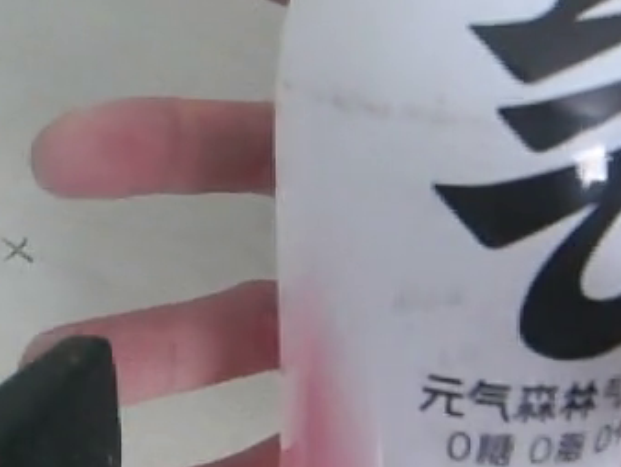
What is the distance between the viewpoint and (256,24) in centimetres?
22.5

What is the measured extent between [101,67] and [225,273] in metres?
0.06

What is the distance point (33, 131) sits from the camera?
0.25m

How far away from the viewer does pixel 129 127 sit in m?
0.14

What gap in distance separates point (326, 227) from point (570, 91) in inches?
1.25

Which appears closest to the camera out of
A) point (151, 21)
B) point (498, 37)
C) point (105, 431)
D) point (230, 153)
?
point (498, 37)

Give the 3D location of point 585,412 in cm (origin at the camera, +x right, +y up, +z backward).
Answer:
(3.2, -2.1, -10.5)

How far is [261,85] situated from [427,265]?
0.453ft

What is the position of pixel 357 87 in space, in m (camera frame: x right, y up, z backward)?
(0.005, 0.016, -0.096)

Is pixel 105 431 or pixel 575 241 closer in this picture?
pixel 575 241

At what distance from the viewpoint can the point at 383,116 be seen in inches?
3.76

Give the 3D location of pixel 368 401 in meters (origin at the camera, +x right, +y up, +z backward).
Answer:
(0.007, -0.019, -0.107)

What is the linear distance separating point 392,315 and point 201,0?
14.6 cm

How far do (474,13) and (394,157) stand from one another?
17 mm

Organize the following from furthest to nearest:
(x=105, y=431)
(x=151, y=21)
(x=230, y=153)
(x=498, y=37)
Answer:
1. (x=151, y=21)
2. (x=230, y=153)
3. (x=105, y=431)
4. (x=498, y=37)

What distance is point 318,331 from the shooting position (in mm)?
109

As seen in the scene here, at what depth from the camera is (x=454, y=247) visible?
97mm

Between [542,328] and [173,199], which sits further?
[173,199]

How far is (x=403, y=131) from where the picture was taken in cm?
9.5

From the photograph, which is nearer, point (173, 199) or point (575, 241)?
point (575, 241)

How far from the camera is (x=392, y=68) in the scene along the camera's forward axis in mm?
94

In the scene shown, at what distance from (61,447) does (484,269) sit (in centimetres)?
5.1

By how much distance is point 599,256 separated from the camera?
0.10 meters
